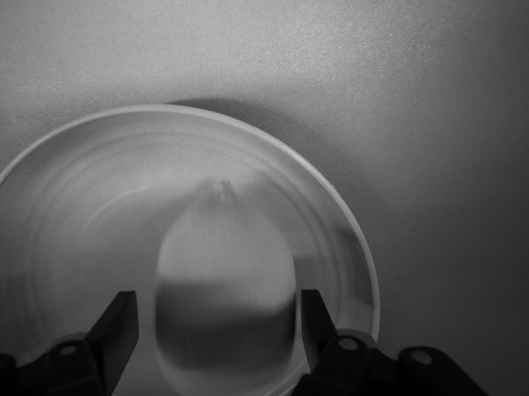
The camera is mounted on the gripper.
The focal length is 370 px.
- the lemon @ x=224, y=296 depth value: 5.4 inches.
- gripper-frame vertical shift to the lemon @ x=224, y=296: Up: 0.6 inches.
